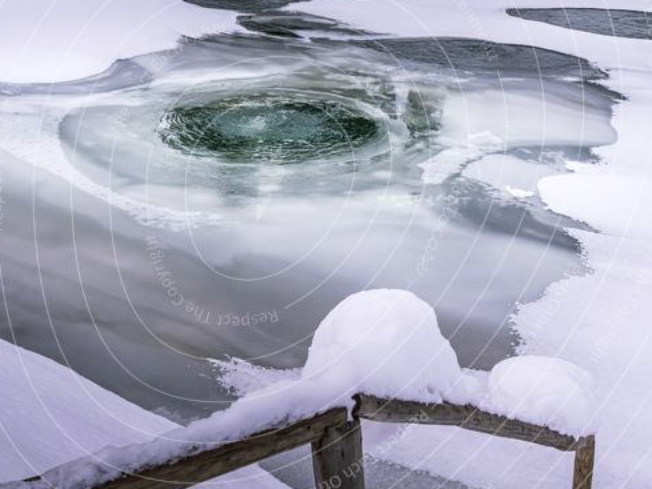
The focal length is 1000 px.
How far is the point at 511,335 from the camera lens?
6.74m

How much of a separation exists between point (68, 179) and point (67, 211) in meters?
0.73

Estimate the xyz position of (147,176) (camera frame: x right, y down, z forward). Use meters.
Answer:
(-1.61, -0.61, 8.90)

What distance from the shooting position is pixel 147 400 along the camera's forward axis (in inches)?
226

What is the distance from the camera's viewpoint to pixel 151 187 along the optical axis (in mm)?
8699

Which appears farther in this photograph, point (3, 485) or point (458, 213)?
point (458, 213)

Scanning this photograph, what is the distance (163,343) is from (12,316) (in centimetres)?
102

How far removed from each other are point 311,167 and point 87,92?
11.1ft

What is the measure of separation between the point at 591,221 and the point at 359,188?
198cm

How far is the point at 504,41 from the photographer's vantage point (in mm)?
14738

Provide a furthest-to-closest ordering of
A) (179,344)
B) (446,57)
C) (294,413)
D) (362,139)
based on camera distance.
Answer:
(446,57), (362,139), (179,344), (294,413)

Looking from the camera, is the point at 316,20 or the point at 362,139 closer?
the point at 362,139

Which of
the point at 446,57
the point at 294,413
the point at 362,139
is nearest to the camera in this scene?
the point at 294,413

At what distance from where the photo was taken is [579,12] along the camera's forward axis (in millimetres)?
17324

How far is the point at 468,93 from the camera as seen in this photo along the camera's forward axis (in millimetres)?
11864

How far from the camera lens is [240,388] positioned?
234 inches

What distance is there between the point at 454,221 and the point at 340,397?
17.2ft

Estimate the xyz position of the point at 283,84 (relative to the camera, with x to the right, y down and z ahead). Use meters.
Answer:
(-0.51, -1.92, 11.96)

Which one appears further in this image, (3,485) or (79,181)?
(79,181)

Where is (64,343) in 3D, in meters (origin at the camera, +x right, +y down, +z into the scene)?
(-1.64, 0.62, 6.23)

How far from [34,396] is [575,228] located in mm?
4833

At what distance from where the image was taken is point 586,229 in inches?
326

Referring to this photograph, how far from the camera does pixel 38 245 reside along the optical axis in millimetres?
7477
